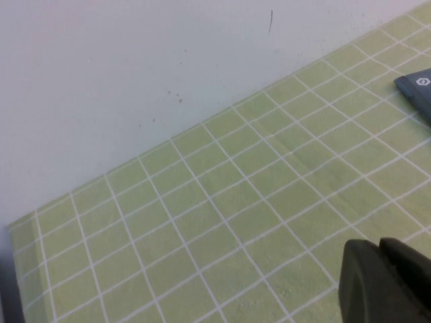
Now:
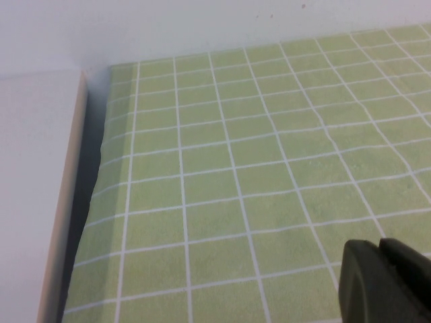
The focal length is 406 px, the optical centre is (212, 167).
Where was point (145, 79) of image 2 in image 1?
[48, 234]
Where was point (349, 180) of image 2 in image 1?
[283, 314]
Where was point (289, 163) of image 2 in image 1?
[222, 310]
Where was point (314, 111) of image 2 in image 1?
[228, 226]
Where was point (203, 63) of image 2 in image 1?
[103, 191]
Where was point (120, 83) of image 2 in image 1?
[24, 248]
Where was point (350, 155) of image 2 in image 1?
[275, 278]
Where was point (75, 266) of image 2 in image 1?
out of view
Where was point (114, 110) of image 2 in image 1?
[26, 293]
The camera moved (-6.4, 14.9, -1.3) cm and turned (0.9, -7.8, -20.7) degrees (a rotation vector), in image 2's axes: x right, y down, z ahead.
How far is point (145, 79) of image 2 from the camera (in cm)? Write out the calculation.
Same point in image 1: (48, 234)
Lens distortion: small
With the camera's turn undone = (48, 234) rotated by (-0.9, 7.8, 20.7) degrees = (95, 187)
Parallax in y = 187 - 79 = 108 px
Pixels from centre = 187 - 167 = 20 px
Depth = (focal length * move down - pixels from centre * move ahead) / parallax = (406 * 14.9 - 20 * (-1.3)) / 108 = (6049.4 - (-26)) / 108 = 6075.4 / 108 = 56.3 cm
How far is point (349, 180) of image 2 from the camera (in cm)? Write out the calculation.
Same point in image 1: (283, 314)
Lens distortion: small
With the camera's turn undone = (283, 314) rotated by (-0.9, 7.8, 20.7) degrees = (281, 351)
Parallax in y = 351 - 180 = 171 px
Pixels from centre = 351 - 167 = 184 px
Depth = (focal length * move down - pixels from centre * move ahead) / parallax = (406 * 14.9 - 184 * (-1.3)) / 171 = (6049.4 - (-239.2)) / 171 = 6288.6 / 171 = 36.8 cm
